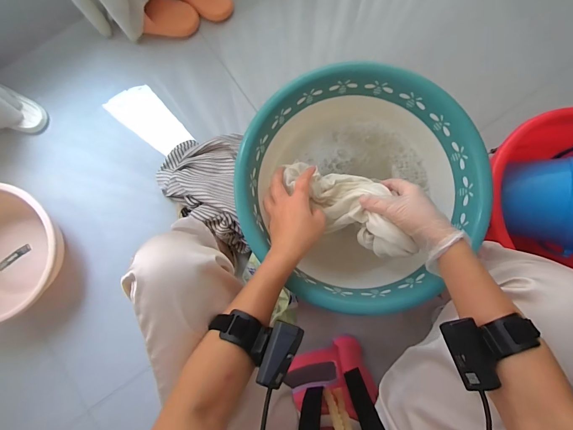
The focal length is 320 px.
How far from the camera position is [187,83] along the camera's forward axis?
1271 mm

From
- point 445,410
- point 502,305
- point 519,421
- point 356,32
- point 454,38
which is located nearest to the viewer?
point 519,421

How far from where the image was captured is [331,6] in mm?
1490

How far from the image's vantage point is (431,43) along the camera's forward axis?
2.08 metres

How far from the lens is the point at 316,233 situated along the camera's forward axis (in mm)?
435

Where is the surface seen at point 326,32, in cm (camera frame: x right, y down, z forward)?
(20.4, -93.5, 162.8)

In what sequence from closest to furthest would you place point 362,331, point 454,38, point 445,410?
point 445,410, point 362,331, point 454,38

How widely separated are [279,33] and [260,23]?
138 mm

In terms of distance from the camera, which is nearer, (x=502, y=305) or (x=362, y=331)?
(x=502, y=305)

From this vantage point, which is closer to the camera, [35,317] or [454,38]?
[35,317]

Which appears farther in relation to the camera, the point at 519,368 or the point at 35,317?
the point at 35,317

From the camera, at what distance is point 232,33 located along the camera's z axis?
1278mm

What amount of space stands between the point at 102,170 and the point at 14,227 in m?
0.38

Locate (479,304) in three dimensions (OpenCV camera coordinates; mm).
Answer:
(214, 100, 353)

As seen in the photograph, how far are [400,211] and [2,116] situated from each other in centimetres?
99.6

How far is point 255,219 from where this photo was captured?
0.48 m

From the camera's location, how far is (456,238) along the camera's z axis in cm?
37.6

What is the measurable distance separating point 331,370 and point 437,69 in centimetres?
223.1

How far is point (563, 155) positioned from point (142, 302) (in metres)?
0.83

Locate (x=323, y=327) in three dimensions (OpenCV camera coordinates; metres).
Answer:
(0.093, 0.284, 0.801)

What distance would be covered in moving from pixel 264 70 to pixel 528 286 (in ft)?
4.91

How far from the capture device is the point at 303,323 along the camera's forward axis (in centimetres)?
79.9

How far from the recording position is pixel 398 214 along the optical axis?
0.41 meters
